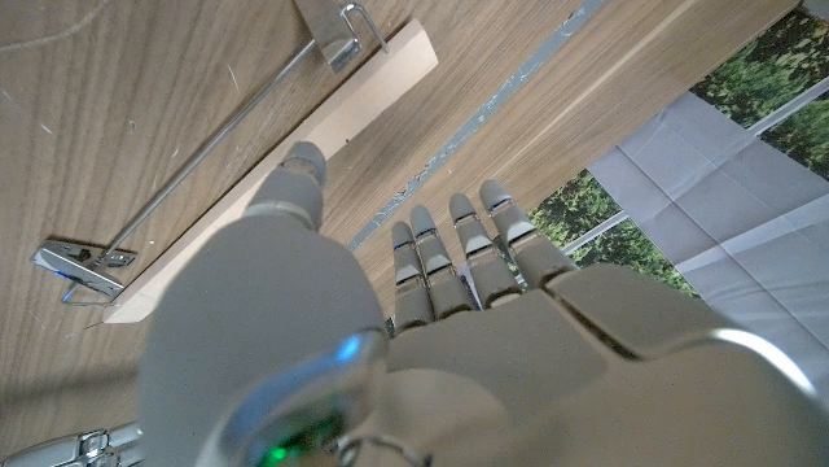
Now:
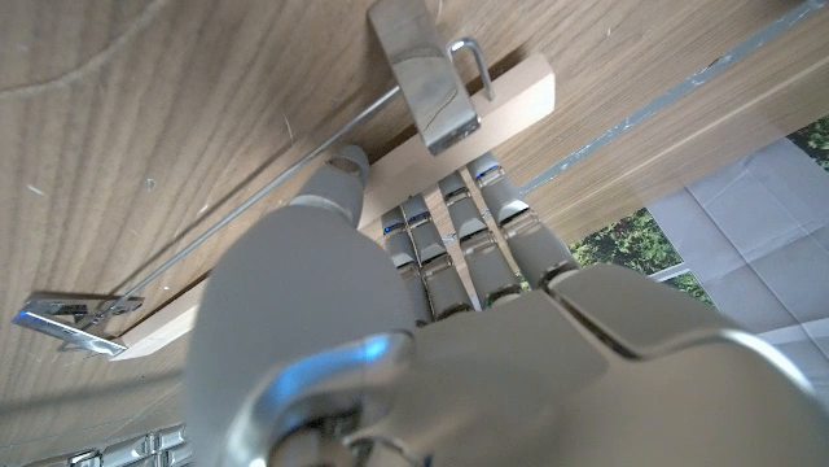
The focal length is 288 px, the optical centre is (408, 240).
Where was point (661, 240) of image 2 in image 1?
[602, 195]
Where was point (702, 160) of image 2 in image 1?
[617, 114]
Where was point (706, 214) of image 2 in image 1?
[636, 165]
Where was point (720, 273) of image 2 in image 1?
[653, 213]
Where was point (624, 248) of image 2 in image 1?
[573, 207]
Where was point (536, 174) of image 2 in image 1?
[459, 126]
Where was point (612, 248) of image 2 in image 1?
[562, 209]
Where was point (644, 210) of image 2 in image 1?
[585, 171]
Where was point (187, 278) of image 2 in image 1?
[168, 232]
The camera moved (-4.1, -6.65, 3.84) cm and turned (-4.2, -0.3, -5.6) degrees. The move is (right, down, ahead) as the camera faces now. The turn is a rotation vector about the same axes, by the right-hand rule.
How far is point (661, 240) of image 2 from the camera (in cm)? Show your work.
Match in image 1: (602, 195)
Lens distortion: small
With the camera's turn undone = (602, 195) rotated by (4.2, 0.3, 5.6) degrees = (611, 193)
Disparity in x = 611 - 661 = -50 px
Pixels from centre = 611 - 408 = 203 px
Depth = (focal length * move right - pixels from centre * move ahead) / disparity = (288 * (-4.1) - 203 * 3.84) / (-50) = (-1180.8 - 779.52) / (-50) = -1960.32 / (-50) = 39.2 cm
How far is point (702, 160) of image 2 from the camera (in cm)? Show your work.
Match in image 1: (617, 114)
Lens distortion: small, but non-square pixels can throw off triangulation
Depth ~ 32.0 cm
